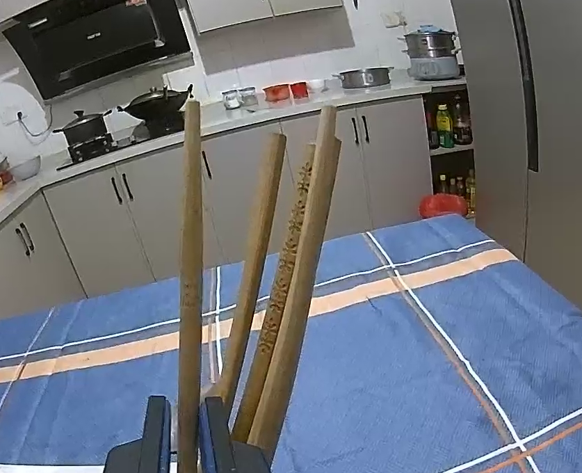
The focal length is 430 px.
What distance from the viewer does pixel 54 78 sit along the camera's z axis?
2.02 meters

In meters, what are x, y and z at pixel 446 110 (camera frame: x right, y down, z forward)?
(0.892, -0.705, 2.205)

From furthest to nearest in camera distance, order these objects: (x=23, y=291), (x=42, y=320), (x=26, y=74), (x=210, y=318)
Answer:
(x=26, y=74) > (x=23, y=291) > (x=42, y=320) > (x=210, y=318)

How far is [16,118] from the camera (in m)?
2.15

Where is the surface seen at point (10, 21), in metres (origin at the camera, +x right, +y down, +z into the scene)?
(-1.348, -1.206, 1.683)

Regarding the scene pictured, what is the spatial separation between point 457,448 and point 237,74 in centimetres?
243.9

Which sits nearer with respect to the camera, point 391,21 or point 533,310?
point 533,310

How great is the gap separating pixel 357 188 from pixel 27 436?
2.05m

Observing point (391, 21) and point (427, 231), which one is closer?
point (427, 231)

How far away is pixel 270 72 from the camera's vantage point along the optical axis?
2.42m

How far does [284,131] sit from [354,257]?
164.0 cm

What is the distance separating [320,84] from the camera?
238.3cm

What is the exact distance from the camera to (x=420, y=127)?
2.15 metres

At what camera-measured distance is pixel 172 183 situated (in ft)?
6.53

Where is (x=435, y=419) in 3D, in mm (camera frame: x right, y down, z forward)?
(102, 114, 255)

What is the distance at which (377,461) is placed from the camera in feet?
0.77

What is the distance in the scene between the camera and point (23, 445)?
0.869 ft

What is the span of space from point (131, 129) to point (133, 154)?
1.401ft

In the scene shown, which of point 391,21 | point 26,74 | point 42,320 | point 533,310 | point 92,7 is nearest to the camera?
point 533,310

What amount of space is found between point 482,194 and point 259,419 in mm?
1954

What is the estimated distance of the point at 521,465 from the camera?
0.682 feet

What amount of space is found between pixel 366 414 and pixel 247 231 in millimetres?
1915
